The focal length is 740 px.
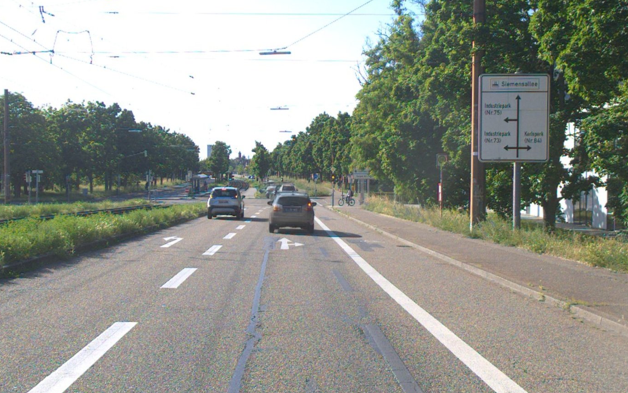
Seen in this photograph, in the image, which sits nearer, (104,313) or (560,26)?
(104,313)

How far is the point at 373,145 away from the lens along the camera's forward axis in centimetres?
4535

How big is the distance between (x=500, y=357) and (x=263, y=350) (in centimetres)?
217

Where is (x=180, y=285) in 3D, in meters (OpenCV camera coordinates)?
(-2.10, 1.33, 11.63)

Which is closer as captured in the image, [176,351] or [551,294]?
[176,351]

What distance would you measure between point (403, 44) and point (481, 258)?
28827mm

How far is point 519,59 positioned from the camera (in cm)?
2741

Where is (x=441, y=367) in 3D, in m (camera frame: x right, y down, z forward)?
(1.12, 1.42, 6.50)

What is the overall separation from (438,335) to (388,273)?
5.92 metres

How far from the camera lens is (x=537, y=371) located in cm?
644

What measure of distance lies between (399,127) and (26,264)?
2697 centimetres

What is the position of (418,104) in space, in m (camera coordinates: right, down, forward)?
(5.44, -4.55, 38.43)

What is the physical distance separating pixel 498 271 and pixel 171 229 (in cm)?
1552

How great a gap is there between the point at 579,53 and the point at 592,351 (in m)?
11.0

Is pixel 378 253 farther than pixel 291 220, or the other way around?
pixel 291 220

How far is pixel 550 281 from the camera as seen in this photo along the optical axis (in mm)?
12363

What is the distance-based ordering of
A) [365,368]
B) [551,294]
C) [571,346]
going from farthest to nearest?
[551,294], [571,346], [365,368]

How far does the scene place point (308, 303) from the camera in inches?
389

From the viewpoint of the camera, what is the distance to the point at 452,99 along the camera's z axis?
2914 centimetres

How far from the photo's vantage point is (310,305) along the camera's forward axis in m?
9.71

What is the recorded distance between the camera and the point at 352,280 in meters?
12.6

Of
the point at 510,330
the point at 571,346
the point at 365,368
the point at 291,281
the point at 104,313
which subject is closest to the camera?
the point at 365,368

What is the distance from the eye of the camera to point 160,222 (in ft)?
94.6
